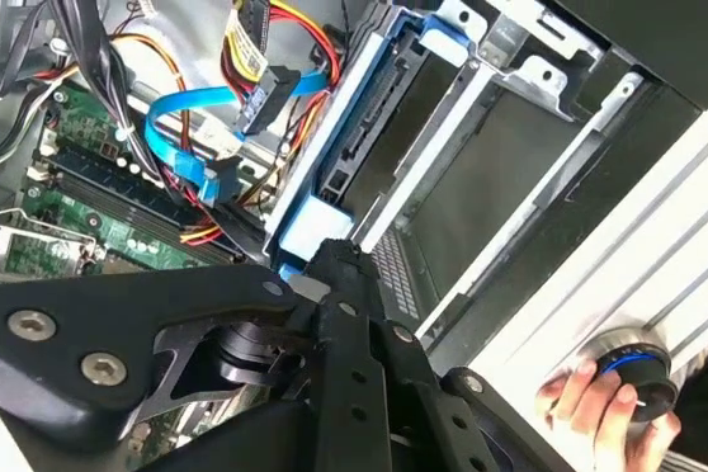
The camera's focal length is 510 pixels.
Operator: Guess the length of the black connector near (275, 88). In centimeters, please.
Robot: approximately 2.4 cm
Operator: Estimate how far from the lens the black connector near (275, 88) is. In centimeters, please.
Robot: approximately 15.6 cm
